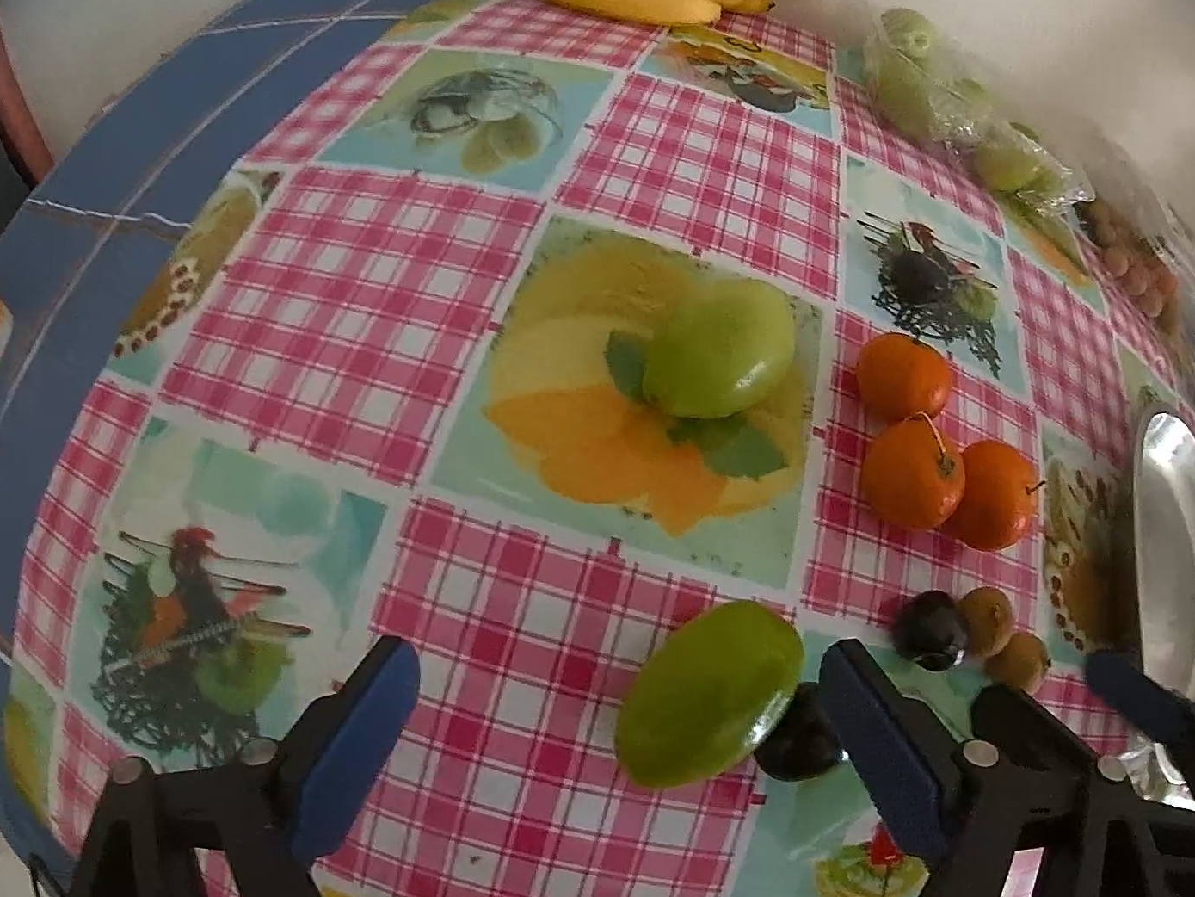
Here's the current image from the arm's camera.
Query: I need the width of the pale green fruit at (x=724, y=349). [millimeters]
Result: 37
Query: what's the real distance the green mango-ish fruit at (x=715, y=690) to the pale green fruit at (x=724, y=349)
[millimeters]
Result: 90
